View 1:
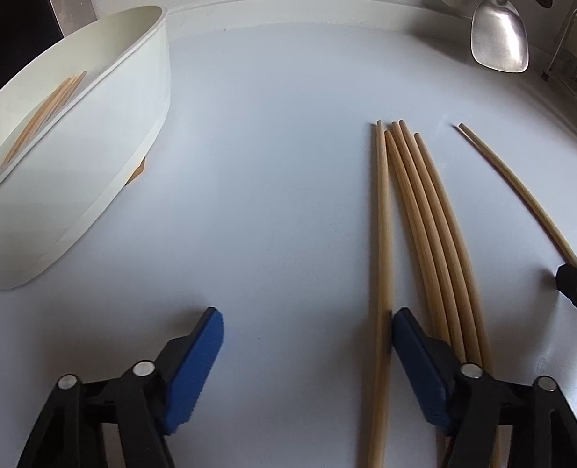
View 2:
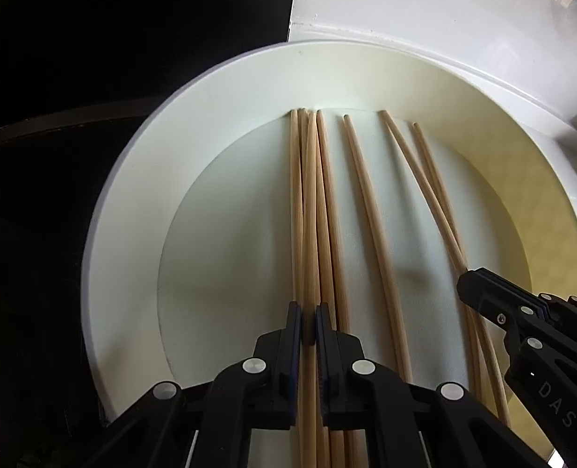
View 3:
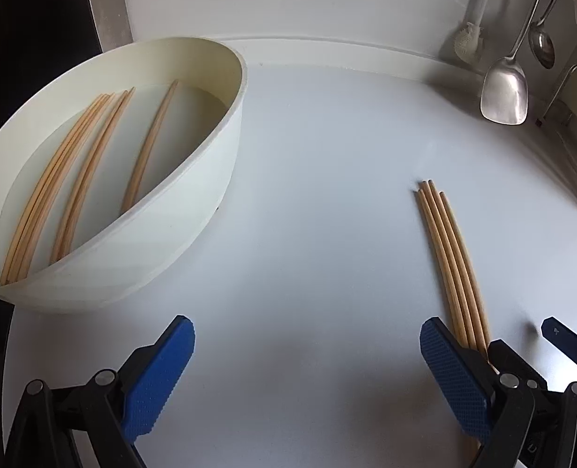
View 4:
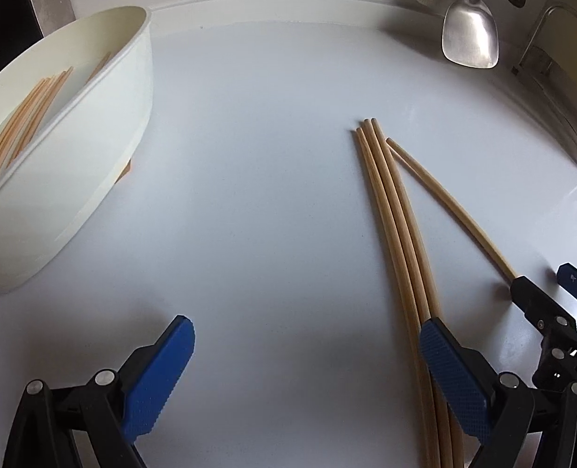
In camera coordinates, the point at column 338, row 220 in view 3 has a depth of 0.21 m.
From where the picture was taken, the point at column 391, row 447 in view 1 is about 0.09 m away.
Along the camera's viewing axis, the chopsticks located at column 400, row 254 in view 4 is 0.14 m out.
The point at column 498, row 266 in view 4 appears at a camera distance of 0.15 m.
